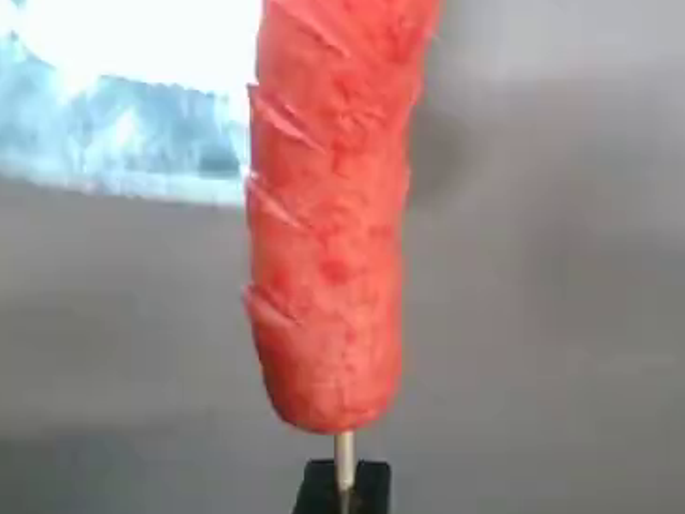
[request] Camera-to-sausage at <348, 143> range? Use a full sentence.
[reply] The range from the camera to the sausage at <348, 143> is 0.104 metres.
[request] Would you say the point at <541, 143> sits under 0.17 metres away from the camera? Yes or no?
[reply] No.
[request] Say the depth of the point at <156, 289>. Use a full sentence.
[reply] In this image, the depth of the point at <156, 289> is roughly 0.254 metres.
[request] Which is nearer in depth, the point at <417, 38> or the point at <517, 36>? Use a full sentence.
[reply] Depth-wise, of the point at <417, 38> and the point at <517, 36>, the nearer is the point at <417, 38>.
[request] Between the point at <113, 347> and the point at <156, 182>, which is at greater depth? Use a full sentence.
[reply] Of the two, the point at <113, 347> and the point at <156, 182>, the farther is the point at <113, 347>.
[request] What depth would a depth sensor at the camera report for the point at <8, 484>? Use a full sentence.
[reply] Measured from the camera, the point at <8, 484> is 0.280 metres away.
